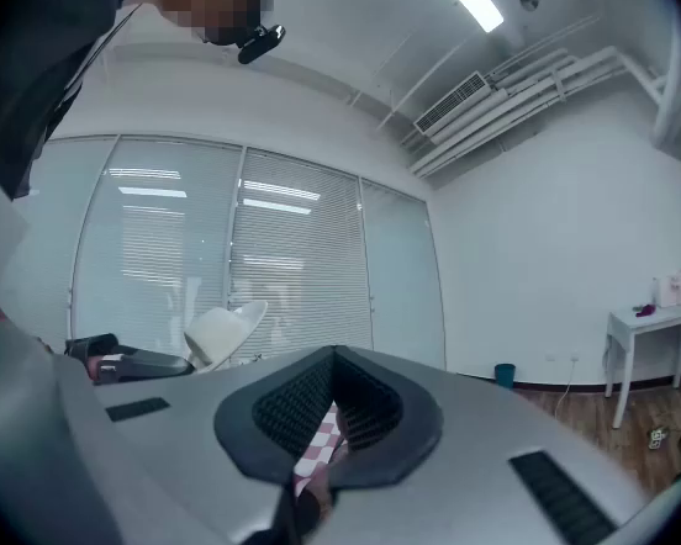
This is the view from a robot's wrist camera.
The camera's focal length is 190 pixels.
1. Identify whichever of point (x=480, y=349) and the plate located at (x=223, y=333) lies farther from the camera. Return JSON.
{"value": "point (x=480, y=349)"}
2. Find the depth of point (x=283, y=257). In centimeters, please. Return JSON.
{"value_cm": 127.4}
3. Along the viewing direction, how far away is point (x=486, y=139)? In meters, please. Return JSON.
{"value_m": 1.479}
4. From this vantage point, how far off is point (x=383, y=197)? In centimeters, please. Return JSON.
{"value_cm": 187.1}
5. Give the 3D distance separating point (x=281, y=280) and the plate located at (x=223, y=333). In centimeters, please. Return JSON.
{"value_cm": 111.3}
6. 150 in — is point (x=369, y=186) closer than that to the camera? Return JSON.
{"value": true}
